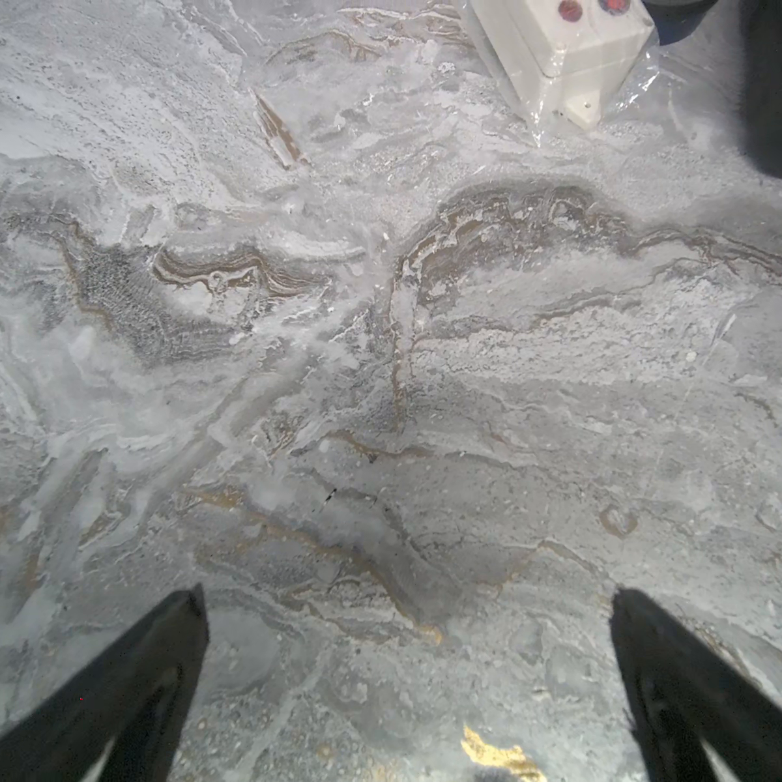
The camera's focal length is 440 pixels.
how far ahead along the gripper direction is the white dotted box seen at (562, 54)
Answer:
177 mm.
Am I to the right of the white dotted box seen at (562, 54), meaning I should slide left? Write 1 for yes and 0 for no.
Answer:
0
